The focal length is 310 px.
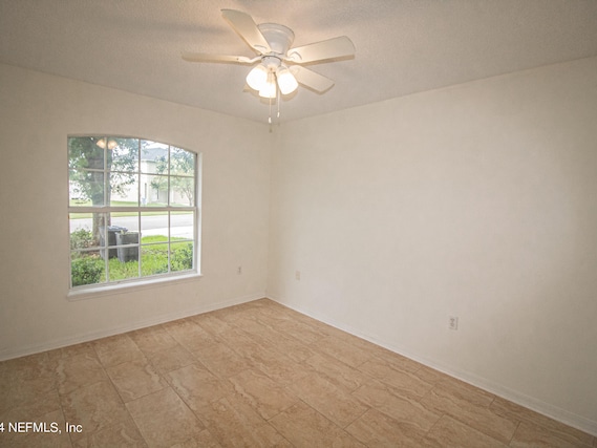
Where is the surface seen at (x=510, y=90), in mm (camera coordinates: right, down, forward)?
(1620, -1019, 2330)

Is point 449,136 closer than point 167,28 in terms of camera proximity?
No

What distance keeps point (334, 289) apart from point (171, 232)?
2.08m

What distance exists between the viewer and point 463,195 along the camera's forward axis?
260cm

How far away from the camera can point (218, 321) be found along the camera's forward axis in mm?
3668

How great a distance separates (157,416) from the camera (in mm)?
2106

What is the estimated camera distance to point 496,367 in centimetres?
243

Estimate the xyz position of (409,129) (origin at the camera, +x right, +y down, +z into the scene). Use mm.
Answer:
(1063, -903, 2925)

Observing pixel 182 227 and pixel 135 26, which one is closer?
pixel 135 26

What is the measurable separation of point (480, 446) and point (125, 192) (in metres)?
3.76

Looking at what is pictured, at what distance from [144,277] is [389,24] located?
11.2 ft

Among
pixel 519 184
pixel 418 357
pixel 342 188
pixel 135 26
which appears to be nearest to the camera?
pixel 135 26

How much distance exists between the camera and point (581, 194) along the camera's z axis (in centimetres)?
205

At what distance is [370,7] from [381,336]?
286 cm

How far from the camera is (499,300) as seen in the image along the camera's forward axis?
7.95 ft

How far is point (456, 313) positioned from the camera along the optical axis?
2665mm

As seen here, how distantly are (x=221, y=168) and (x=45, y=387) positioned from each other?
2.69m

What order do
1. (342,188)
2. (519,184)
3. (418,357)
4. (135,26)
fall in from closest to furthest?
(135,26)
(519,184)
(418,357)
(342,188)

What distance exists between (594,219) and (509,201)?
1.63 ft

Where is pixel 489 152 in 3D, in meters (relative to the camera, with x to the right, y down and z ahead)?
(1.53, -0.57, 2.45)

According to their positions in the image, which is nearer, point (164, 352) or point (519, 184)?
point (519, 184)

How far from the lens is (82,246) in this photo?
316 centimetres

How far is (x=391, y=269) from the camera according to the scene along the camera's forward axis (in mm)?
3116
